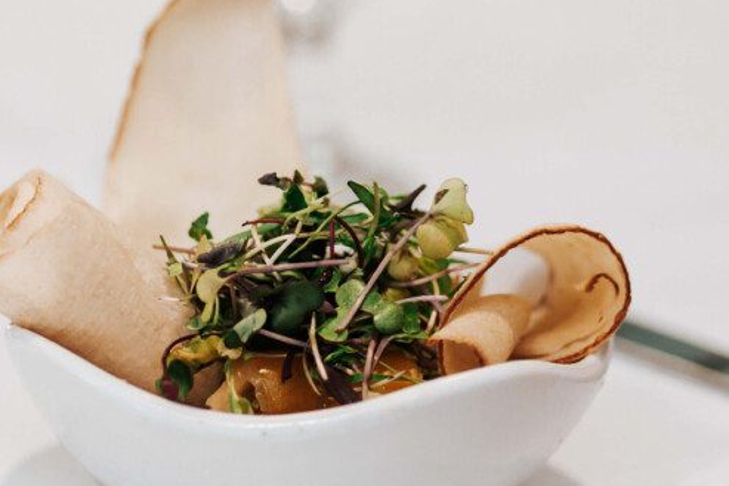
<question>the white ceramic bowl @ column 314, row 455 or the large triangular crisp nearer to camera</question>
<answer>The white ceramic bowl</answer>
